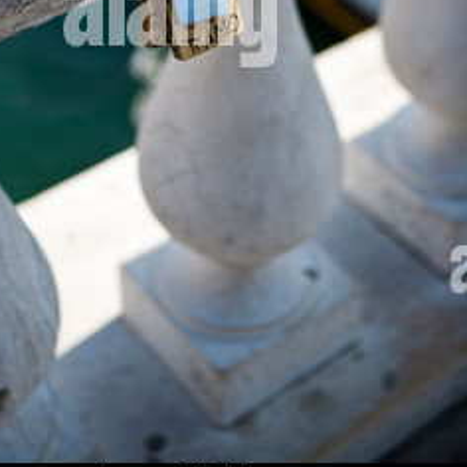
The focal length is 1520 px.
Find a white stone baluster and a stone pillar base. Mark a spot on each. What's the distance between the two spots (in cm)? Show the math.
White stone baluster: at (242, 214), depth ≈ 116.5 cm
Stone pillar base: at (256, 315), depth ≈ 124.6 cm
Difference in the image plane ≈ 9.3 cm
Depth difference = 124.6 - 116.5 = 8.1 cm
Total distance = √(difference in the image plane² + depth difference²) = √(9.3² + 8.1²) = 12.3 cm
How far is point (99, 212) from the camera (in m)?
1.41
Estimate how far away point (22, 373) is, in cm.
105.8
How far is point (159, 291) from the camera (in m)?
1.28
